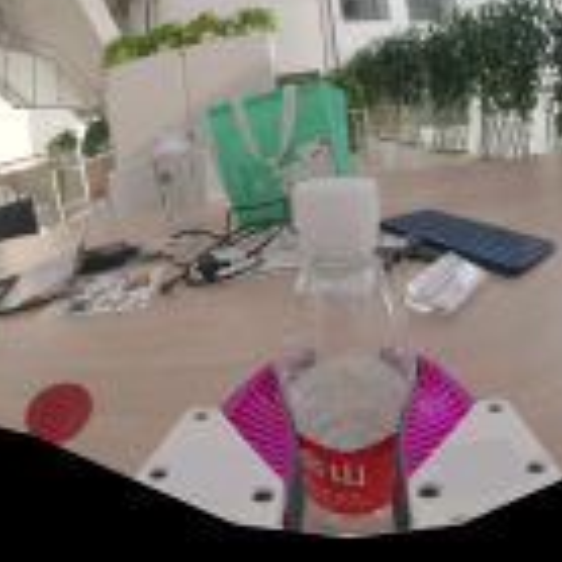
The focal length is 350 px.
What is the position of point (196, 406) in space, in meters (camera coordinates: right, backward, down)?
(-0.072, -0.272, 0.104)

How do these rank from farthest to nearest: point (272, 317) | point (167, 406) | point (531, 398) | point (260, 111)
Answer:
point (260, 111) → point (272, 317) → point (167, 406) → point (531, 398)

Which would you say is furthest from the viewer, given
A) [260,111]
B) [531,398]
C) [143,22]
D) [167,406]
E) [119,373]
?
[143,22]

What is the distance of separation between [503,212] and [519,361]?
41.4 centimetres

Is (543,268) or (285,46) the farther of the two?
(285,46)

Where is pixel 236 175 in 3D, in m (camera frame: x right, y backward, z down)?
(-0.090, -0.656, -0.197)

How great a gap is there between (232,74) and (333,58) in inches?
181.91

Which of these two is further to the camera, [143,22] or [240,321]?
[143,22]

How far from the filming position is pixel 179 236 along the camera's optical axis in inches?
25.89

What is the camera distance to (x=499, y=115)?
2268 mm

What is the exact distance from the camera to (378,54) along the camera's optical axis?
3647mm

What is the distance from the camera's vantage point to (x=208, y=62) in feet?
8.08

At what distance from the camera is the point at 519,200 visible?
580 millimetres

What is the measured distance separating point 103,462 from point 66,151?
344.3cm

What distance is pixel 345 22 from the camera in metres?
5.65

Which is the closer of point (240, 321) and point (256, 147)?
point (240, 321)

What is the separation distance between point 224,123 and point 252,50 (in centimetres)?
239.4

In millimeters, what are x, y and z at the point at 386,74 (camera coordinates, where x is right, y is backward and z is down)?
(1222, -3651, -2506)

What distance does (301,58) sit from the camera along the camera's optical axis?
19.896 feet

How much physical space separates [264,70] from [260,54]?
5.81 inches

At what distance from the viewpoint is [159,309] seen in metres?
0.44

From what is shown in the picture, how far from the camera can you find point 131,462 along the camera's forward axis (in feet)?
0.71

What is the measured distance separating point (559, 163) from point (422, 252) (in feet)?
2.81
